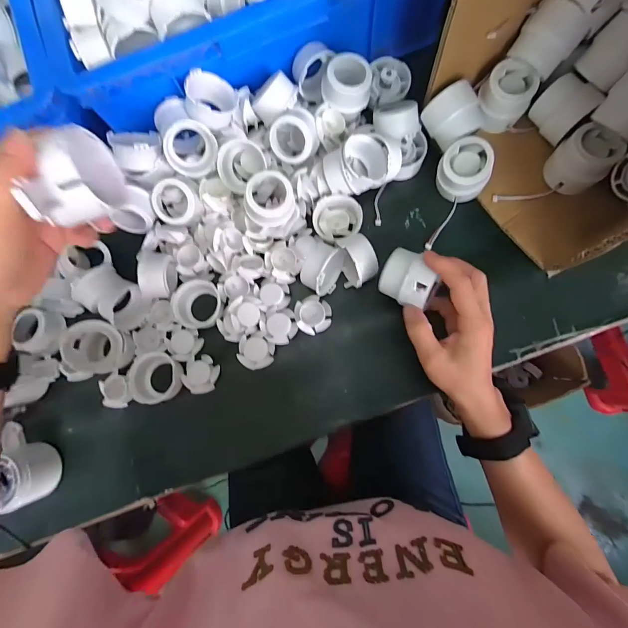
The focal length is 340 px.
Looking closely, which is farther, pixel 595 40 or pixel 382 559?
pixel 595 40

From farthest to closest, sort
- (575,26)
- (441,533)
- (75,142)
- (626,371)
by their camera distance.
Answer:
(626,371) > (575,26) > (441,533) > (75,142)

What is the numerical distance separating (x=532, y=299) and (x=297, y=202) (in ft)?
0.911

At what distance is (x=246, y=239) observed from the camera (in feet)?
1.255

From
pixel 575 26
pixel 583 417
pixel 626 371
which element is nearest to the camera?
pixel 575 26

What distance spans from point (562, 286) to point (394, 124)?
0.253 m

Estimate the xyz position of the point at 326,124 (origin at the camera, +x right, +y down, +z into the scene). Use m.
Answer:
(0.014, -0.215, 0.383)

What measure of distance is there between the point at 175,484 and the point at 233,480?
262mm

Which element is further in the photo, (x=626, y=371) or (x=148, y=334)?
(x=626, y=371)

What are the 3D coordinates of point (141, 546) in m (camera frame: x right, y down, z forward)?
(-0.473, 0.635, 0.925)

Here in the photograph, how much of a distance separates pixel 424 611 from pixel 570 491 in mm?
1198

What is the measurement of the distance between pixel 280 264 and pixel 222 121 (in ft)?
0.564

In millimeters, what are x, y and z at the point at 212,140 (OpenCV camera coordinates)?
(-112, -191, 373)

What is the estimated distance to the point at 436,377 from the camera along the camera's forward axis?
0.311 m

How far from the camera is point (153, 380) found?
393 mm

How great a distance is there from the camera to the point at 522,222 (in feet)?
1.247

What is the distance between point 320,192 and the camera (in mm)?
382

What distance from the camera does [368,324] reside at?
1.222 feet

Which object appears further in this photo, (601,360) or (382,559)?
(601,360)

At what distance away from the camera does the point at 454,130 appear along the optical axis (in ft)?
1.160

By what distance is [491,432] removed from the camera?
31.1 centimetres

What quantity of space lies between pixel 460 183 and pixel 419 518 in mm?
319

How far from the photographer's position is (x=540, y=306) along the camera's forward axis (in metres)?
0.363
